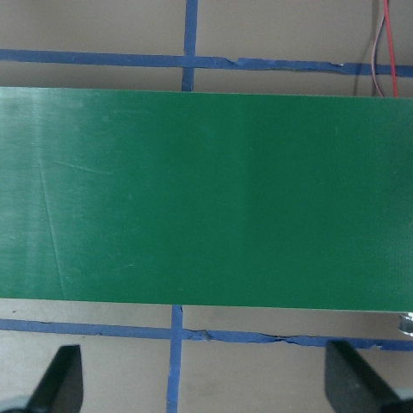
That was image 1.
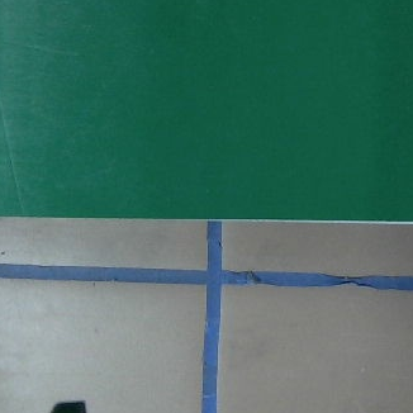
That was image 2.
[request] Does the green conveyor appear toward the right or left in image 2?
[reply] Right
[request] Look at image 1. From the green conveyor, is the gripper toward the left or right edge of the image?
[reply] Right
